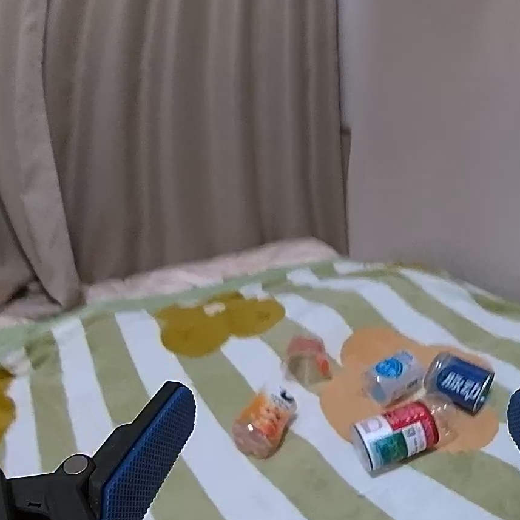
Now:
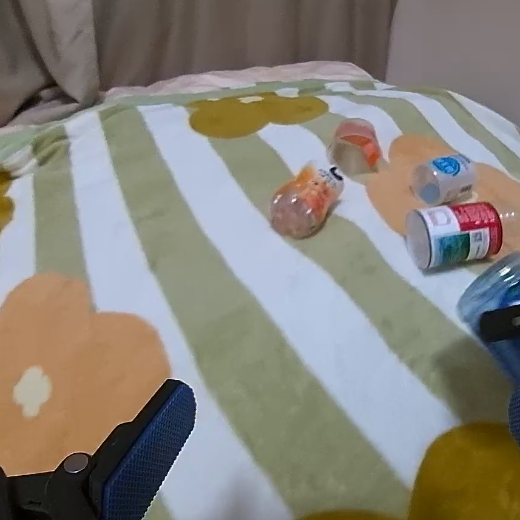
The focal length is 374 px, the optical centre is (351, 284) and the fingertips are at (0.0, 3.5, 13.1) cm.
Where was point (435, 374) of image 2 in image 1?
out of view
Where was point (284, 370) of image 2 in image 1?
out of view
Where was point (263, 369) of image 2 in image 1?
out of view
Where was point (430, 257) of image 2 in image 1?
[371, 462]
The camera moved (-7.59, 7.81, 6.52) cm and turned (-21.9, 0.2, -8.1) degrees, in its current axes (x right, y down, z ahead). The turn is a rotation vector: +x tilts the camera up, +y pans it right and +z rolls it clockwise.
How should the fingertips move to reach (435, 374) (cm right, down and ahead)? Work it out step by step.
In image 1: out of view, so can't triangulate
Depth: about 30.0 cm
Right of the camera: about 7.0 cm
Down from the camera: about 7.5 cm
From the fingertips = (right, down, depth) - fingertips = (7.0, 7.5, 30.0) - (0.0, 3.5, 13.1) = (7.0, 4.0, 16.9) cm
Between the fingers? no
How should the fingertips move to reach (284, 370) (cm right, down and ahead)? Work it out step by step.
In image 1: out of view, so can't triangulate
Depth: about 28.3 cm
Right of the camera: about -5.2 cm
Down from the camera: about 6.7 cm
From the fingertips = (right, down, depth) - fingertips = (-5.2, 6.7, 28.3) - (0.0, 3.5, 13.1) = (-5.2, 3.2, 15.2) cm
Between the fingers? no
